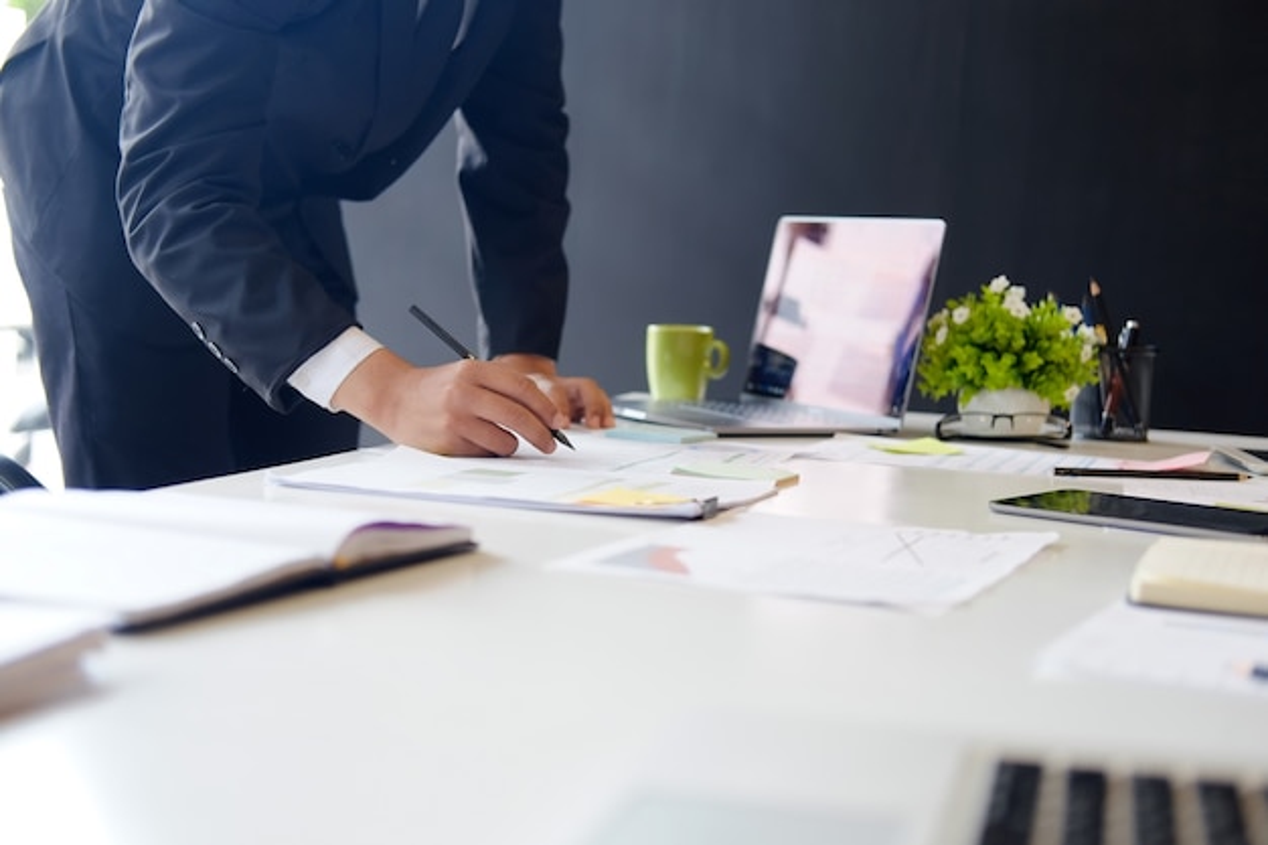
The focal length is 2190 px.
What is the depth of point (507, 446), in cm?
154.1
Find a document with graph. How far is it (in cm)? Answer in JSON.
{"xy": [821, 558], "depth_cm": 121.2}
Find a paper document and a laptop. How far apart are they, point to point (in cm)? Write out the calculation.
Paper document: at (547, 481), depth ≈ 143.6 cm
Laptop: at (823, 333), depth ≈ 199.6 cm
Offset across the image ≈ 25.9 cm
Depth offset = 199.6 − 143.6 = 56.0 cm
Total distance = √(offset across the image² + depth offset²) = √(25.9² + 56.0²) = 61.7 cm
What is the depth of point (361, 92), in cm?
175.2
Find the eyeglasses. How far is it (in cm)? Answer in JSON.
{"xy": [1003, 426], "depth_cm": 184.8}
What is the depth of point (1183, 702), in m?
1.009
